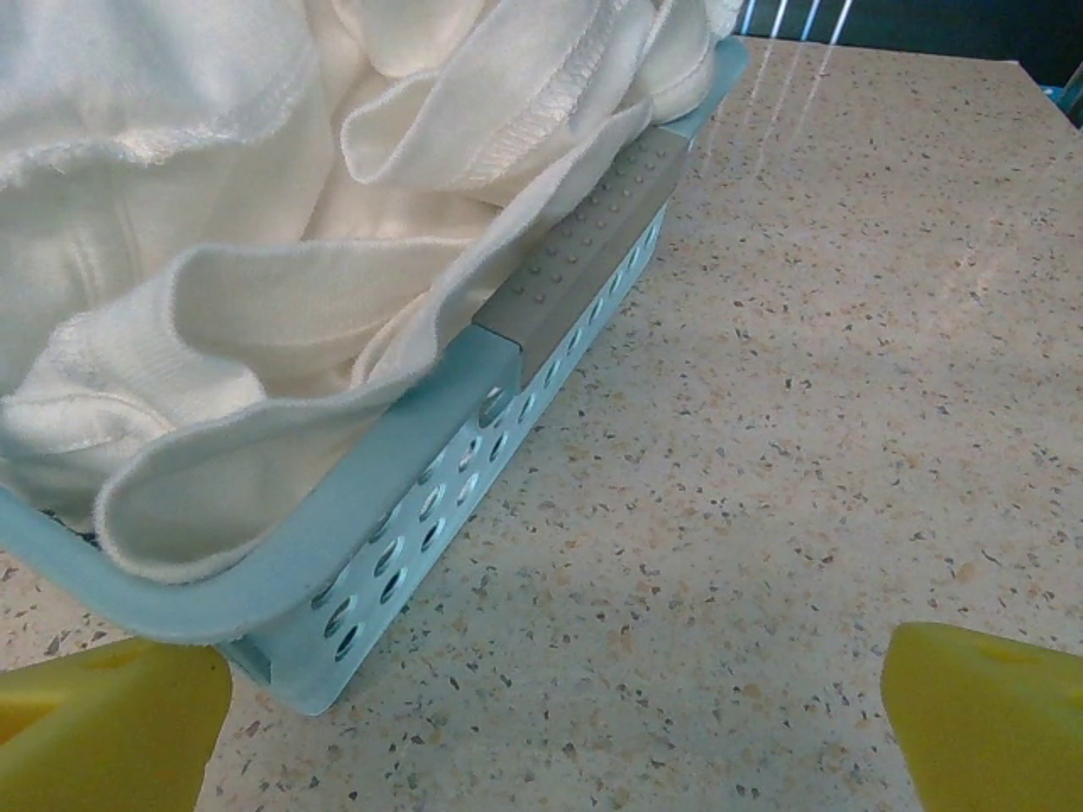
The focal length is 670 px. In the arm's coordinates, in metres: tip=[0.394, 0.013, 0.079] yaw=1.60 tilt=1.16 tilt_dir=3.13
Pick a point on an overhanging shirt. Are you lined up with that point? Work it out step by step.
Overhanging shirt: at (254, 254)
Going straight down, the gripper lands at: (526, 768)
Error right in the picture ~ -0.048 m
Error up in the picture ~ 0.053 m
Picture right, in the arm's axes = (cos(yaw), sin(yaw)) = (cos(1.60), sin(1.60)) = (-0.029, 1.000)
Picture up, in the arm's axes = (-sin(yaw), cos(yaw)) = (-1.000, -0.029)
Move = error right * picture right + error up * picture up = -0.048 * (-0.029, 1.000) + 0.053 * (-1.000, -0.029) = (-0.052, -0.050) m
New position = tip + move = (0.394, 0.013) + (-0.052, -0.050) = (0.342, -0.037) m
Distance to move = sqrt((-0.052)**2 + (-0.050)**2) = 0.072 m
Lined up (within 0.02 m)? 0.072 >= 0.02, so no
